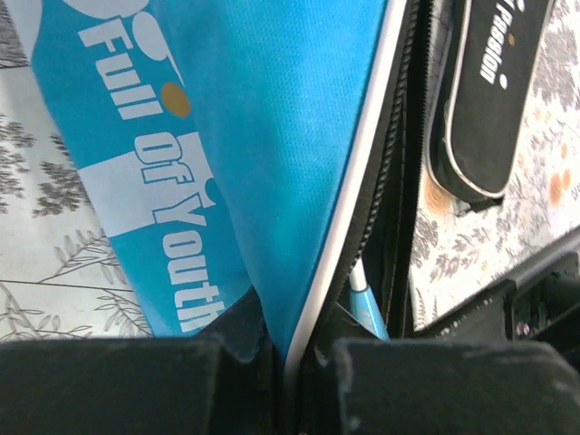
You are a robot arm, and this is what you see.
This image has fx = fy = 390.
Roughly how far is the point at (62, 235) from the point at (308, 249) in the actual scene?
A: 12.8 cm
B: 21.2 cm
A
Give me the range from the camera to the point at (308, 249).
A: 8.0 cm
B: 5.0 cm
A
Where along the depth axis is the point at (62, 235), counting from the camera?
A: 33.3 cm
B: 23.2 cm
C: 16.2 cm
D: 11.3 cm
C
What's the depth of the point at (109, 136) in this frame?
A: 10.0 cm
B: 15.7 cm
B
